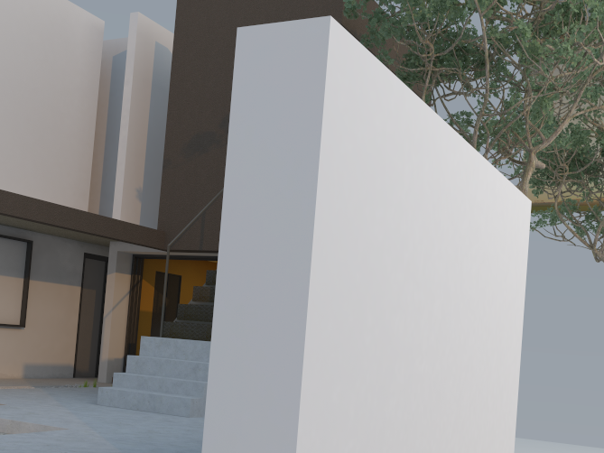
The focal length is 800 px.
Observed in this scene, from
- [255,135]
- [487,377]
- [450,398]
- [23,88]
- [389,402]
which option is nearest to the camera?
[255,135]

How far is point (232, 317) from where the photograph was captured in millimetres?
3602

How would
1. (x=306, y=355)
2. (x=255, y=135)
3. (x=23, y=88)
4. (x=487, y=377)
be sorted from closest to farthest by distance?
1. (x=306, y=355)
2. (x=255, y=135)
3. (x=487, y=377)
4. (x=23, y=88)

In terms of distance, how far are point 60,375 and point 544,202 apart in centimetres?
1392

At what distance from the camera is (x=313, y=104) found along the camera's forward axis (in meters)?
3.58

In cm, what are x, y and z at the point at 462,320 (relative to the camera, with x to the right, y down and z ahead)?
(111, 65, 546)

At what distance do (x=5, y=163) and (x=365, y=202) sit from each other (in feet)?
29.2

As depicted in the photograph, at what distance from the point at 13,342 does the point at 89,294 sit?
1.74 m

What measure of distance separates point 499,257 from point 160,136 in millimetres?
8246

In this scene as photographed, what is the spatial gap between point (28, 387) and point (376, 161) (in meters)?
7.86

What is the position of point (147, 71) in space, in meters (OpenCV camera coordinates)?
(-2.46, -2.44, 13.12)

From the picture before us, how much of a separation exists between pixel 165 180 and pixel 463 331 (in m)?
7.16

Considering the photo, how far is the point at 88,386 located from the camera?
1104 centimetres

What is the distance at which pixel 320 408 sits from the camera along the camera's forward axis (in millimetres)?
3540

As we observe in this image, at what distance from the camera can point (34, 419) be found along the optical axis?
6.49 m

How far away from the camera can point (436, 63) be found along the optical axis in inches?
381

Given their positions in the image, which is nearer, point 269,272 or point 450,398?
point 269,272

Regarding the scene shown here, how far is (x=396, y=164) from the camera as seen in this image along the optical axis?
4.33m

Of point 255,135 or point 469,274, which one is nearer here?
point 255,135

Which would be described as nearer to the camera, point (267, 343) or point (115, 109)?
point (267, 343)

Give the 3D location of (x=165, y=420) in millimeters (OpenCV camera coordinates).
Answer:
(-1230, 1749, 7071)

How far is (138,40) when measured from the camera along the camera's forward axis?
12938 millimetres

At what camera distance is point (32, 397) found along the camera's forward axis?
8.31m
